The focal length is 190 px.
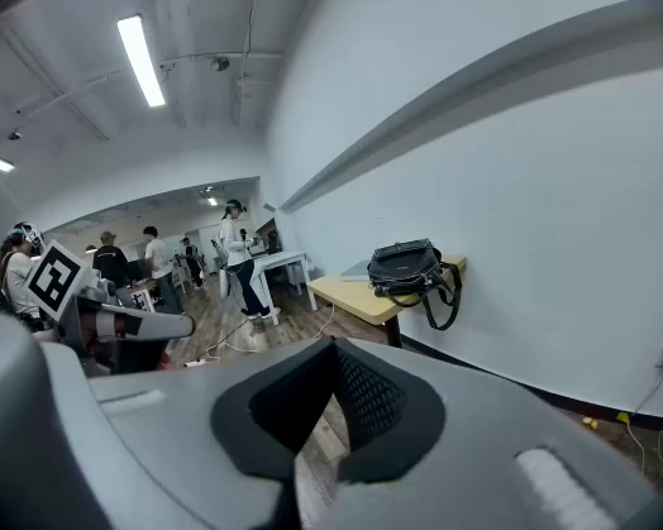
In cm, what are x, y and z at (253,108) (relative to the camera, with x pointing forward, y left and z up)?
(216.6, 115.9, 227.1)

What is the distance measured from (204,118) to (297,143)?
2090 millimetres

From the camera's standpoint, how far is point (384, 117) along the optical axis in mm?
733

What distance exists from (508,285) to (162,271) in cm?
408.4

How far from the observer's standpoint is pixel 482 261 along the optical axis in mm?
713

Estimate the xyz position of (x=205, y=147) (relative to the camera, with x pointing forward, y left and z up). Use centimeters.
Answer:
(238.8, 201.4, 182.3)

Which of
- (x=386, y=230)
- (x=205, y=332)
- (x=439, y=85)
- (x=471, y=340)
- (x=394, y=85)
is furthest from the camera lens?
(x=205, y=332)

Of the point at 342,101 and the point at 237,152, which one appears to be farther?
the point at 237,152

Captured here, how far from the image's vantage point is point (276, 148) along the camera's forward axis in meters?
2.252

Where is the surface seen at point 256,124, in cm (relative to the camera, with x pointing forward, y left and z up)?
(263.1, 129.3, 235.1)

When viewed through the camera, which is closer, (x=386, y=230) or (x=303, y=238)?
(x=386, y=230)

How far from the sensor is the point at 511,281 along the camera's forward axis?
617 mm

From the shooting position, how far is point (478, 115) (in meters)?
0.486

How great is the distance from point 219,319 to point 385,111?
3.058 metres

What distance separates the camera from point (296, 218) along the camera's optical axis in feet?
8.659

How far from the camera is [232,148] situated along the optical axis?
2564 millimetres

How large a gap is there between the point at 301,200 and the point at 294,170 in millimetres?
432

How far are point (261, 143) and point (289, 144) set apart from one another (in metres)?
1.358

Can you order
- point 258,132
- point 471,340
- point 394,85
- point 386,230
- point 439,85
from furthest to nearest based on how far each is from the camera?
point 258,132 → point 386,230 → point 471,340 → point 394,85 → point 439,85

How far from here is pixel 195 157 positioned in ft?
7.727

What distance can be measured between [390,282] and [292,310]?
2030mm

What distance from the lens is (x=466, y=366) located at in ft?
3.072

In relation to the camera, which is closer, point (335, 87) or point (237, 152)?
point (335, 87)
